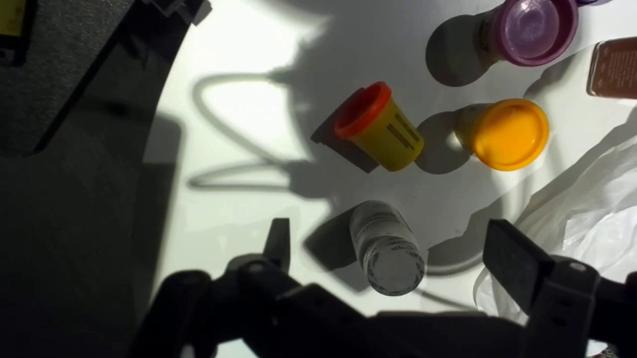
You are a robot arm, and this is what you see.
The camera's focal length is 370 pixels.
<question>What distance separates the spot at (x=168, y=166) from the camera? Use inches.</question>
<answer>12.1</answer>
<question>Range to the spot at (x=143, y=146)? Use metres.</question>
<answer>0.310</answer>
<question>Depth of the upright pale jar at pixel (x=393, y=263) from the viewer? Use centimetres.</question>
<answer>24.3</answer>
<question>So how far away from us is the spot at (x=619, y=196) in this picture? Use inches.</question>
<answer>10.3</answer>
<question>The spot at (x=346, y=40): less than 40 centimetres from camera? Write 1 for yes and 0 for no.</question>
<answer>1</answer>
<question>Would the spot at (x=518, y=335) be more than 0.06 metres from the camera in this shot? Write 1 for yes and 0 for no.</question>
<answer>1</answer>
